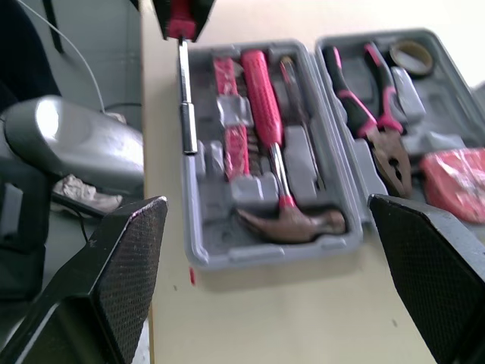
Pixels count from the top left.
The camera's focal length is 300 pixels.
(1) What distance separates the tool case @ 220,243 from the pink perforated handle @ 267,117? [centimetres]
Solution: 10.8 centimetres
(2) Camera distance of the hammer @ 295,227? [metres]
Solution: 0.203 metres
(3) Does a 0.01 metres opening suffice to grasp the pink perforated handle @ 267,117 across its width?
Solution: No
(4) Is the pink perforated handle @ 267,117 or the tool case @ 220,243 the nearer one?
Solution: The tool case
